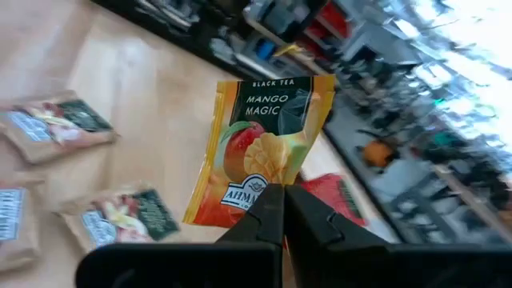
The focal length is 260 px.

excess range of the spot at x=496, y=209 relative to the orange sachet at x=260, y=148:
6.8 ft
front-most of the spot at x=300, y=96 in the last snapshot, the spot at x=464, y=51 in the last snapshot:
the spot at x=300, y=96 in the last snapshot
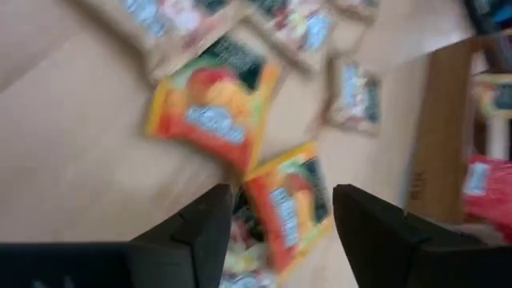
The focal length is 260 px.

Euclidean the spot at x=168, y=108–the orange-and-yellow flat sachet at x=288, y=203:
0.3 ft
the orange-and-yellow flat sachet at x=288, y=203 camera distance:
0.5 ft
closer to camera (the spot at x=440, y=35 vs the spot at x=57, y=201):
the spot at x=57, y=201
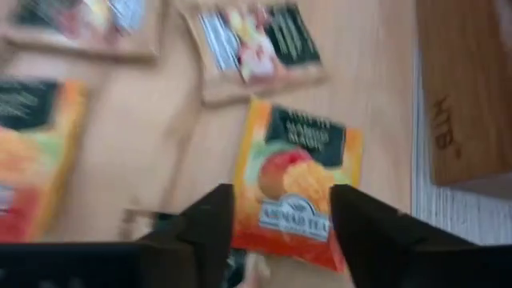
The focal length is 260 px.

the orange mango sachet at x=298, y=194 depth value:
0.4 ft
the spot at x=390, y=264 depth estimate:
0.2 ft
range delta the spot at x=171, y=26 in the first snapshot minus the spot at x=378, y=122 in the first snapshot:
-11.8 ft
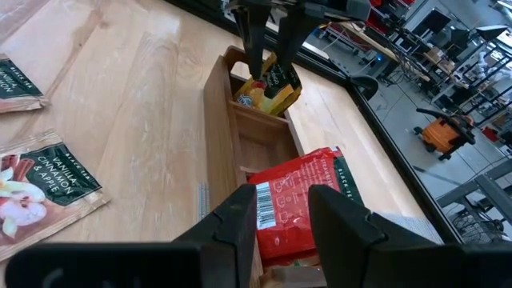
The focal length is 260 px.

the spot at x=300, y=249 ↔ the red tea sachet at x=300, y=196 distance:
0.1 ft
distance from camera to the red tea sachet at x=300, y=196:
0.5 ft
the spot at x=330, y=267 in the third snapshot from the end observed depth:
0.6 ft
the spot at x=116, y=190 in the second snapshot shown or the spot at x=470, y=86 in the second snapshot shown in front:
the spot at x=116, y=190 in the second snapshot shown
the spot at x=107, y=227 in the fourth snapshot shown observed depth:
0.5 ft
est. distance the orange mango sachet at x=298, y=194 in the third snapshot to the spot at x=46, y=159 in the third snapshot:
0.4 ft
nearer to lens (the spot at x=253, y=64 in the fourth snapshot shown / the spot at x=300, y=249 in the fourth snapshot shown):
the spot at x=300, y=249 in the fourth snapshot shown
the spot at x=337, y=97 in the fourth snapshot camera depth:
1.8 ft
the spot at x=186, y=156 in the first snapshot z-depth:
0.9 ft
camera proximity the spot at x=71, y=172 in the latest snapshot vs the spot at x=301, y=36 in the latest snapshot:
the spot at x=71, y=172 in the latest snapshot
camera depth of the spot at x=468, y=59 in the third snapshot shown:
0.5 ft
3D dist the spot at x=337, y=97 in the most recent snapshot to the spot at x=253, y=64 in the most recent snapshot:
1.1 ft
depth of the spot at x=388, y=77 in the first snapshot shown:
13.6 ft
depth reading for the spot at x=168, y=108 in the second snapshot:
0.4 ft
